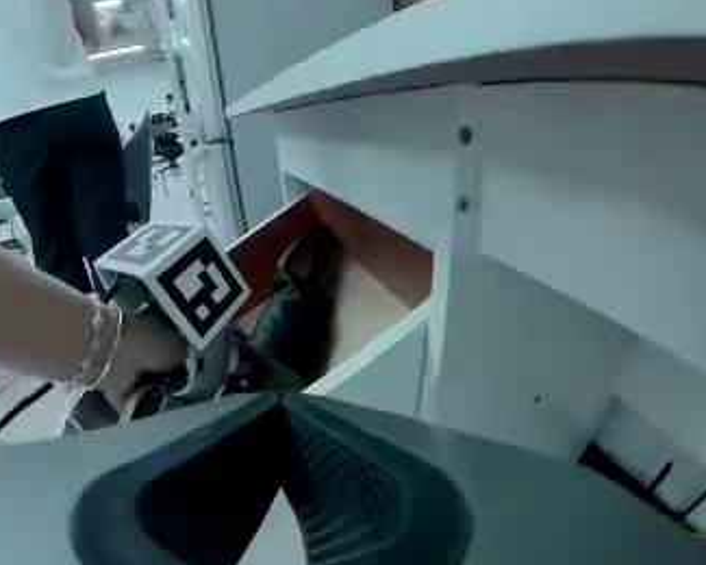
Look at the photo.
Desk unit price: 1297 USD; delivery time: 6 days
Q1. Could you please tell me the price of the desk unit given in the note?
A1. The desk unit price is 1297 USD.

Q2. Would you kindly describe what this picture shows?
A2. A gripper's dark fingers are in the foreground, facing a white piece of furniture with an open drawer holding a dark item, while a hand holds a device with a black-and-white marker cube and another person stands in the background.

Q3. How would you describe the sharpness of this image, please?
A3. Somewhat soft and blurry

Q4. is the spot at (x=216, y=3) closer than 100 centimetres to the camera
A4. yes

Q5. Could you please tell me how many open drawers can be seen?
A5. One open drawer

